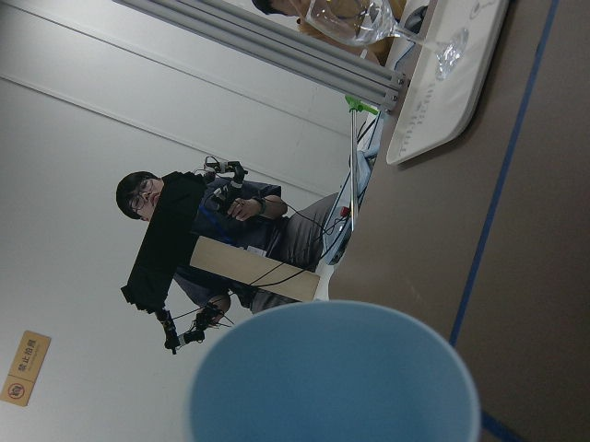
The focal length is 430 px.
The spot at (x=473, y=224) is 0.0 centimetres above the table.
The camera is 18.8 centimetres above the table.
